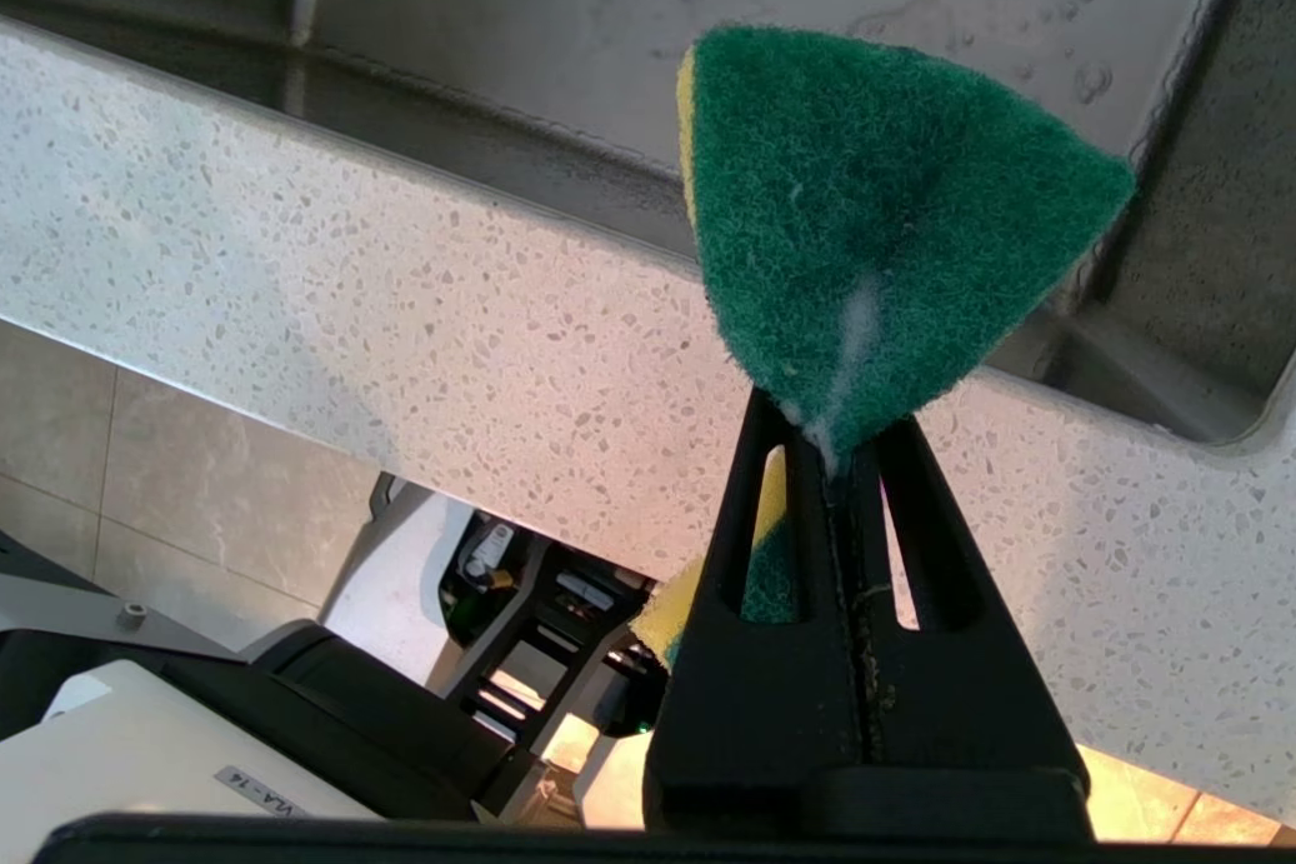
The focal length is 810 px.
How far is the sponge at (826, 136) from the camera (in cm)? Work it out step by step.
Actual size ≈ 5.0 cm
Edges: (734, 25), (997, 343)
Size in the image = √((997 - 734)² + (343 - 25)²) = 413 px
Distance = focal length · actual size / size in the image = 810 · 5.0 / 413 = 9.8 cm
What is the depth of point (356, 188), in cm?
25.6
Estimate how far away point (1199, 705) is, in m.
0.251
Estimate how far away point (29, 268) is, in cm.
28.5
